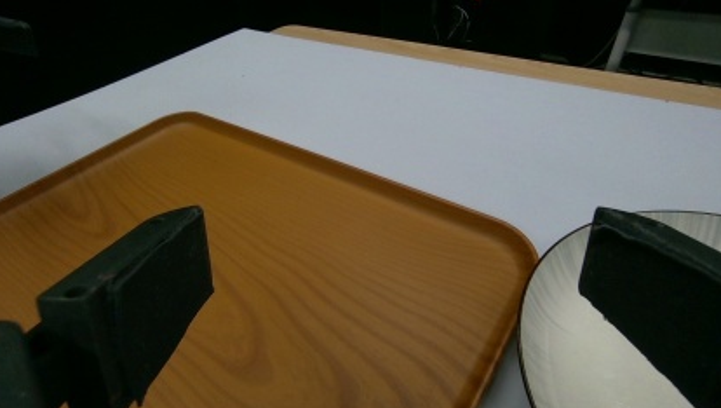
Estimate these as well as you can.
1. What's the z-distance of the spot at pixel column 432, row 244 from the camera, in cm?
approximately 23.6 centimetres
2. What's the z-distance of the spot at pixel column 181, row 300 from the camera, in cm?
approximately 7.6 centimetres
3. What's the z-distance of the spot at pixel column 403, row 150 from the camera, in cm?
approximately 32.3 centimetres
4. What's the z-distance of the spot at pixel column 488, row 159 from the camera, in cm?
approximately 30.3 centimetres
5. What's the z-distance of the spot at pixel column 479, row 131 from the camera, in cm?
approximately 33.4 centimetres
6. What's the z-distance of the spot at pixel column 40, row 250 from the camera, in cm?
approximately 27.0 centimetres
